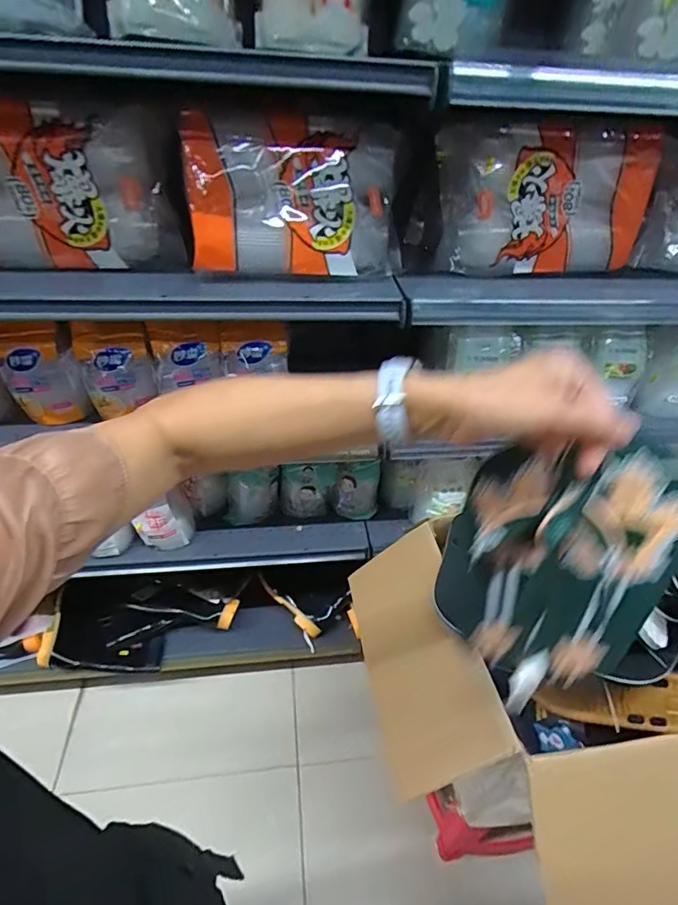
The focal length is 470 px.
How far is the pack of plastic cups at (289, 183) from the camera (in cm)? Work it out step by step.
Endpoints: (184, 184), (394, 184)
Actual span ≈ 31.5 cm
Span in pixels = 394 - 184 = 210 px
Distance = focal length × actual span / span in pixels = 470 × 31.5 / 210 = 70.5 cm
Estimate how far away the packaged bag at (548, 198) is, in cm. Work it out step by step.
Endpoints: (439, 198), (651, 198)
Actual span ≈ 34.7 cm
Span in pixels = 651 - 439 = 212 px
Distance = focal length × actual span / span in pixels = 470 × 34.7 / 212 = 76.9 cm
